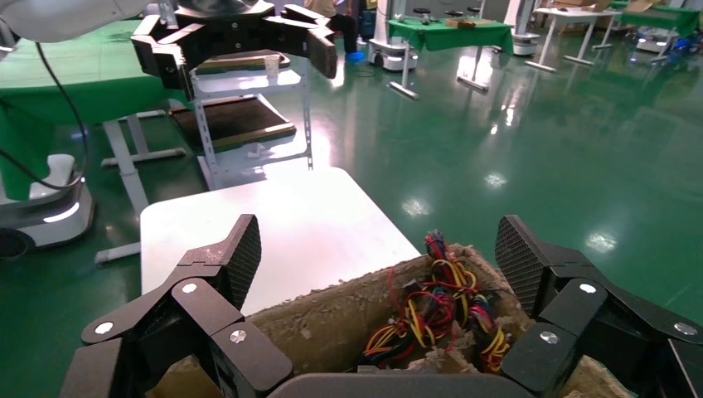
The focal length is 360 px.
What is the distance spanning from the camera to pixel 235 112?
2.046m

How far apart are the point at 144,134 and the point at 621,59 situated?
19.797ft

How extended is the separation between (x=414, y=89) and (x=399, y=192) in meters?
1.985

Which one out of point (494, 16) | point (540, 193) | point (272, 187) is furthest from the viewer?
point (494, 16)

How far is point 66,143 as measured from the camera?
8.668 ft

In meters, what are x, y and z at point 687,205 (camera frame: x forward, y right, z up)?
(2.211, 2.055, -0.010)

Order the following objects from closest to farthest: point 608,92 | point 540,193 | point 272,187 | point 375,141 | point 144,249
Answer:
point 144,249, point 272,187, point 540,193, point 375,141, point 608,92

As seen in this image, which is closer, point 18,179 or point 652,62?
point 18,179

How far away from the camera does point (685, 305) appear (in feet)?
5.193

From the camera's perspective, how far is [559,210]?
214.5 cm

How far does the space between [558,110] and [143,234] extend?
3653 millimetres

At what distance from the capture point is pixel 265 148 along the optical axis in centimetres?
181.2

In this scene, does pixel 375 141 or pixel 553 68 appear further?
pixel 553 68

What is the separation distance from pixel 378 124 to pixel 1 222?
2.440 meters

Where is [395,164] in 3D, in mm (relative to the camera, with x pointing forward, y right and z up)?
(2549, 290, 274)

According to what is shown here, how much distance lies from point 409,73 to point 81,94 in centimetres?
372.3

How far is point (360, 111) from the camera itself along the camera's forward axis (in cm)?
334.6

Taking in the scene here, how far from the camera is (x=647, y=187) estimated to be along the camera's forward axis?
2.367 m

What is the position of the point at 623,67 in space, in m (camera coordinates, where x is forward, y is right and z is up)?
(4.673, 3.503, 1.775)

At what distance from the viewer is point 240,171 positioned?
1.708 m

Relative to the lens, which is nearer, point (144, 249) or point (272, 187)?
point (144, 249)

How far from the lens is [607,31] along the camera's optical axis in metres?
5.643

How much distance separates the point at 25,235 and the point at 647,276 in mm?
2898
